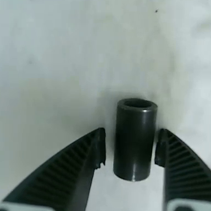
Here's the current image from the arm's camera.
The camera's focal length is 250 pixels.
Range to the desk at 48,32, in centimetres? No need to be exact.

12 centimetres

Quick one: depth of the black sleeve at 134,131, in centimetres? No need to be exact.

12 centimetres

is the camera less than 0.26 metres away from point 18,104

yes

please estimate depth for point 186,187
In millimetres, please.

88 millimetres

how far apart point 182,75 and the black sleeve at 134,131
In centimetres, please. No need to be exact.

3 centimetres

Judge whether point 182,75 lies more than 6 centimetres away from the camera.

yes

